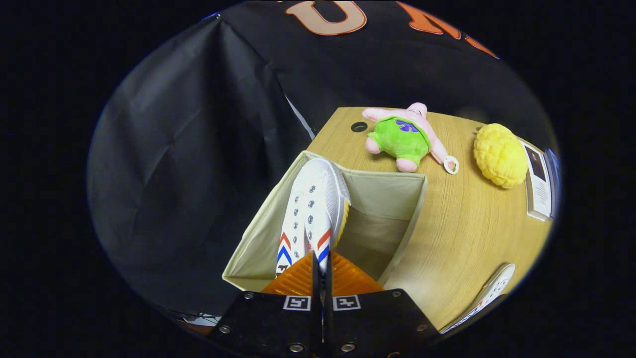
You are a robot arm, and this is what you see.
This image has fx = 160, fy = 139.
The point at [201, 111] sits 0.457 meters from the camera.
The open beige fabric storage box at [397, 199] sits 0.231 meters from the camera.
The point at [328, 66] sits 0.519 meters from the camera.
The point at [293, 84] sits 0.687 meters from the camera.
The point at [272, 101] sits 0.680 meters from the camera.
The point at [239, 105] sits 0.583 meters from the camera.
